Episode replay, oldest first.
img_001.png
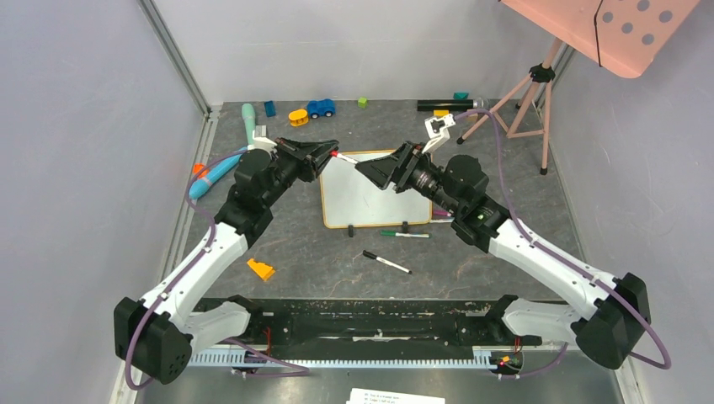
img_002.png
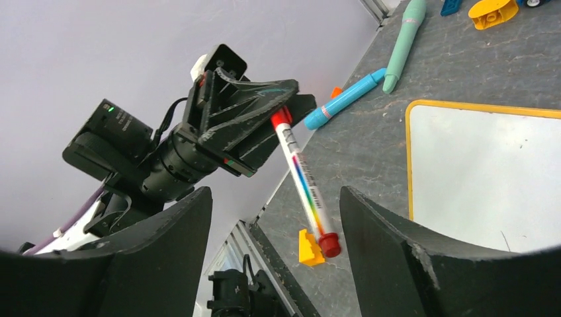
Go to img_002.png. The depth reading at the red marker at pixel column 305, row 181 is 158mm.
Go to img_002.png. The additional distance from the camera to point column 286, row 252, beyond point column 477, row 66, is 146mm.
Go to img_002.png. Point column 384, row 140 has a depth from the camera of 564mm.
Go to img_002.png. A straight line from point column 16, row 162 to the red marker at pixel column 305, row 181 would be 697mm long.
